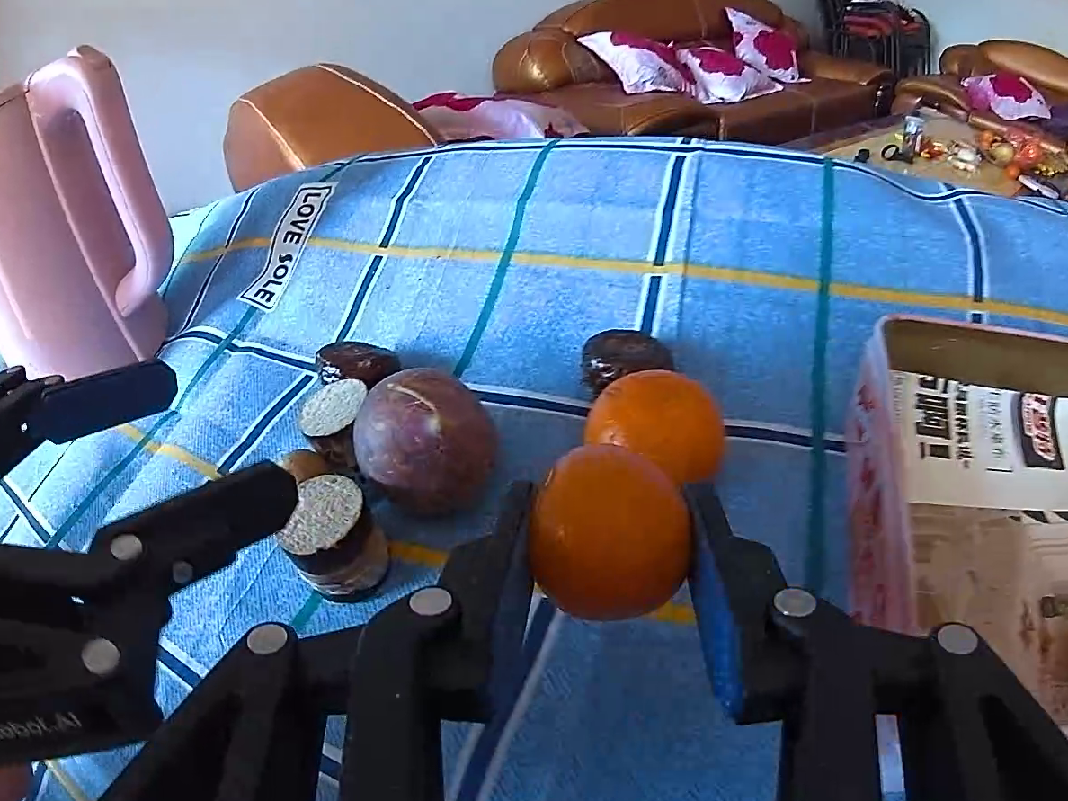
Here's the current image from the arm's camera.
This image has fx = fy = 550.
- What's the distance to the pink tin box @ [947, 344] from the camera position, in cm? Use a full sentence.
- Seen from the camera, the pink tin box @ [947, 344] lies at a depth of 18.3 cm.
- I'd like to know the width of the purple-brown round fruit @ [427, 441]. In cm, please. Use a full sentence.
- From the image, the width of the purple-brown round fruit @ [427, 441] is estimated at 4.8 cm.
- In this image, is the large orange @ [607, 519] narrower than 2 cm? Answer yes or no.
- No.
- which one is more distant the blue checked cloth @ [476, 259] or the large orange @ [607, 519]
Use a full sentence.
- Of the blue checked cloth @ [476, 259] and the large orange @ [607, 519], the more distant from the viewpoint is the blue checked cloth.
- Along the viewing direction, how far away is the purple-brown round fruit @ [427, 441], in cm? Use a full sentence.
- The z-distance from the camera to the purple-brown round fruit @ [427, 441] is 16.1 cm.
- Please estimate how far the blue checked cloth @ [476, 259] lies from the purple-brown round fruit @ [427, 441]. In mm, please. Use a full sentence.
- As the crow flies, the blue checked cloth @ [476, 259] to the purple-brown round fruit @ [427, 441] is 140 mm.
